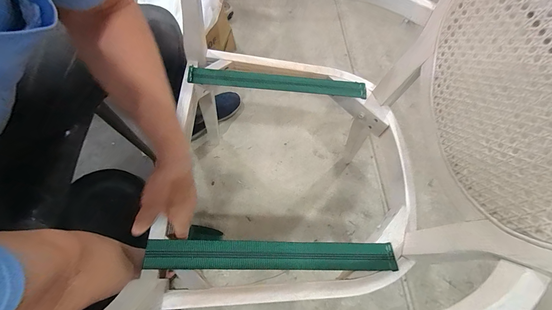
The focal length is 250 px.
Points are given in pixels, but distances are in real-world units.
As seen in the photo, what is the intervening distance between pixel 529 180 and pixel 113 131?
1.100 metres

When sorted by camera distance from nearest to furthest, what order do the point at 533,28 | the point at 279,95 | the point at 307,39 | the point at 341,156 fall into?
the point at 533,28 → the point at 341,156 → the point at 279,95 → the point at 307,39

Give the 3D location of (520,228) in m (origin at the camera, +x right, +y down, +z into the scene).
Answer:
(0.268, 0.081, 0.277)

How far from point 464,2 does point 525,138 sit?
223 mm

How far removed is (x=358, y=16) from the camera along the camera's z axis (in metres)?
1.332

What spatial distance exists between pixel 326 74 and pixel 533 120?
38.3cm

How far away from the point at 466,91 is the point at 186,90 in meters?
0.503

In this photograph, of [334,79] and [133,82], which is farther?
[334,79]

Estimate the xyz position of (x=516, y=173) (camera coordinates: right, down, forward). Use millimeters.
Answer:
(282, 22, 295)

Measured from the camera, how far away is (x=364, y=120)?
0.595m

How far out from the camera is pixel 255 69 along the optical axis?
0.596 m

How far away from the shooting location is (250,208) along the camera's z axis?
869mm

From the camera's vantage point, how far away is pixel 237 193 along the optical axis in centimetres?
89.1

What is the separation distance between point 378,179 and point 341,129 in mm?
243

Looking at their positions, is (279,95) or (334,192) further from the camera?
(279,95)

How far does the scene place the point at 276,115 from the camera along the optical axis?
3.448ft

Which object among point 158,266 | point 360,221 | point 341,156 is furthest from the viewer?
point 341,156

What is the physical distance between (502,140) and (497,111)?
0.041 m

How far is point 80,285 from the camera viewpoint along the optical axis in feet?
1.084

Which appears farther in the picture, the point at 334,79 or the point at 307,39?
the point at 307,39

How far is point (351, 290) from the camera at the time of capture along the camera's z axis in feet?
1.334

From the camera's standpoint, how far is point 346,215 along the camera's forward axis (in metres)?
0.882

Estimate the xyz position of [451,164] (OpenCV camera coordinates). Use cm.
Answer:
(27.2, 1.5, 39.0)
